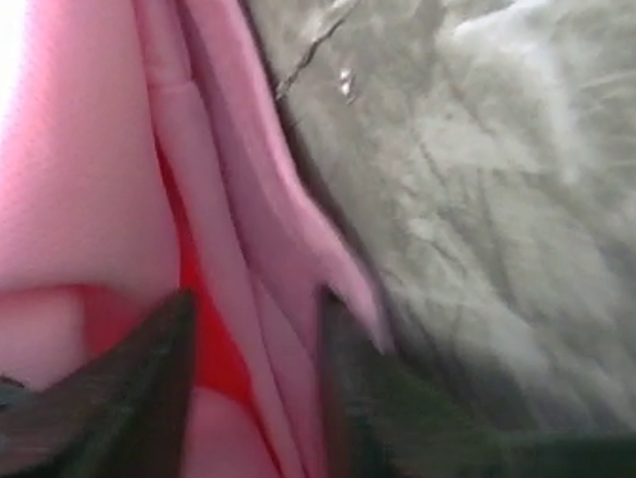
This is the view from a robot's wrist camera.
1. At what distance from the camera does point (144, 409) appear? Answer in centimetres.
10
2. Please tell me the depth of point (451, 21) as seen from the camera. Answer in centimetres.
9
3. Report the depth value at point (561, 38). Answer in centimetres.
8
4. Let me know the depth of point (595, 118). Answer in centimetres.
8
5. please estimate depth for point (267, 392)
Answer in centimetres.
17
